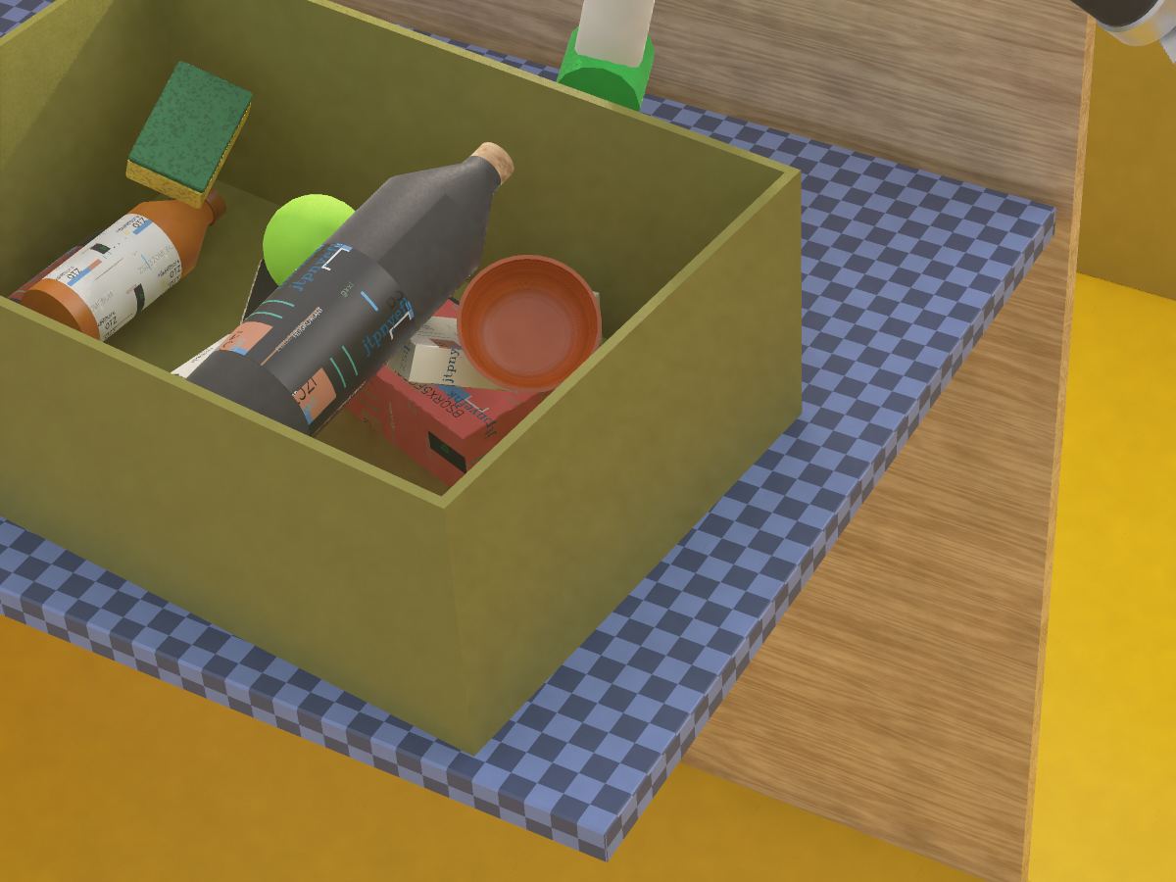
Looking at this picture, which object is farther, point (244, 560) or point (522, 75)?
point (522, 75)

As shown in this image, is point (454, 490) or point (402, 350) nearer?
point (454, 490)

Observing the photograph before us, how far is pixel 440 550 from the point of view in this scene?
1.673 metres

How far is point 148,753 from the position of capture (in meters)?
2.979

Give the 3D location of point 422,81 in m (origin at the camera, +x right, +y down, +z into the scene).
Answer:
(-0.123, -0.267, 2.052)

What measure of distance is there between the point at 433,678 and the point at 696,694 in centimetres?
18.0

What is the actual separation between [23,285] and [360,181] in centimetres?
27.8

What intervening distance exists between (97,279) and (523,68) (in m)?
0.509

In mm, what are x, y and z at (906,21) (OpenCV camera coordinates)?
(252, -331, 2174)

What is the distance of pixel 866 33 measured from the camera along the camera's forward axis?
86.70 inches

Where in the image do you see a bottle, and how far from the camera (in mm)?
(125, 267), 2049 mm

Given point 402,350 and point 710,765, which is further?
point 710,765

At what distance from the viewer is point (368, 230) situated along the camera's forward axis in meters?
1.861

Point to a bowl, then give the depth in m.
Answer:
[528,322], 1.910 m

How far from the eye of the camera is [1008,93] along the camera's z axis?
216.6 centimetres

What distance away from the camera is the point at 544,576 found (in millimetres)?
1783

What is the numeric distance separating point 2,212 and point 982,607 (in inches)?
38.36

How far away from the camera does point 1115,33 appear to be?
1.919 meters

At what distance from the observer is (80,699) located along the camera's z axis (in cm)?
304.5
